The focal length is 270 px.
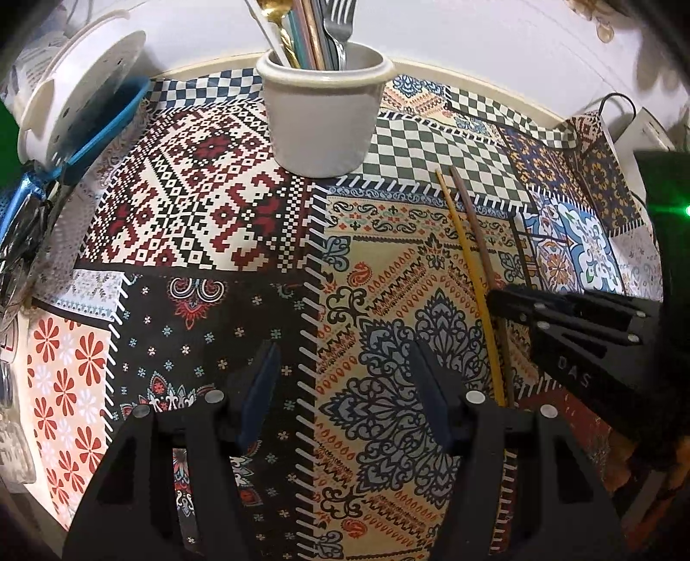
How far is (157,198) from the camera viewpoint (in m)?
0.179

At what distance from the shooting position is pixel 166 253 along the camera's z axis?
162mm

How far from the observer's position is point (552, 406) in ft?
0.198

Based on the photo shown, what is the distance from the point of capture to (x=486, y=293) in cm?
17.5

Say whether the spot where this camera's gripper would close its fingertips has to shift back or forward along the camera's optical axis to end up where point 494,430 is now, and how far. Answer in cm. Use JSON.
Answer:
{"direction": "back", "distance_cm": 7.3}

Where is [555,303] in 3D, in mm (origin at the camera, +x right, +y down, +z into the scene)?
(130, 15, 126)

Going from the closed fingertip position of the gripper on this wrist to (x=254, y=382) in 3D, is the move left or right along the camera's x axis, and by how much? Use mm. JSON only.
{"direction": "left", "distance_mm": 31}

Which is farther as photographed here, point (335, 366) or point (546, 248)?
point (546, 248)

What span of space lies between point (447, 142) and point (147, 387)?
0.336 m

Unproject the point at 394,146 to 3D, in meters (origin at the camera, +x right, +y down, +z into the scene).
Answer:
(0.046, -0.125, 0.227)

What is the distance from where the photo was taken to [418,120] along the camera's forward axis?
247mm

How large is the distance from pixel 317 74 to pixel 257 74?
21.3 centimetres

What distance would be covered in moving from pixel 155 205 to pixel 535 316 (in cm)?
28.3

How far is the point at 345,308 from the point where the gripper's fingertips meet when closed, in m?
0.035

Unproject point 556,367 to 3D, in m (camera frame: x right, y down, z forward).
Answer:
(0.087, 0.036, 0.078)

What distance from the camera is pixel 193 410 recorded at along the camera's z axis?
0.213 ft

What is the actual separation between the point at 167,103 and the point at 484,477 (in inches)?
16.78

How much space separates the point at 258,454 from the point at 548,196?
36.9 centimetres

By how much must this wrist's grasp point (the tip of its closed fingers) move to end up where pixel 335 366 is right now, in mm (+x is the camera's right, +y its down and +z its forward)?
(-6, 16, 17)

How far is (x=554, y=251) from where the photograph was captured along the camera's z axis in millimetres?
201

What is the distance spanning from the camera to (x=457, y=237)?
0.193 meters

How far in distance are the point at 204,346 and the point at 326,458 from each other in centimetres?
9.8

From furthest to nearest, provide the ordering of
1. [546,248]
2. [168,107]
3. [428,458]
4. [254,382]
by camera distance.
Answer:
[168,107] → [546,248] → [428,458] → [254,382]

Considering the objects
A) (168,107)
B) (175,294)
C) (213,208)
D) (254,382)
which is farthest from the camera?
(168,107)

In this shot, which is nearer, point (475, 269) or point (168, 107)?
point (475, 269)

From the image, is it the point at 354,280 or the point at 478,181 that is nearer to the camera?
the point at 354,280

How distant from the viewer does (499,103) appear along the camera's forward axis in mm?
280
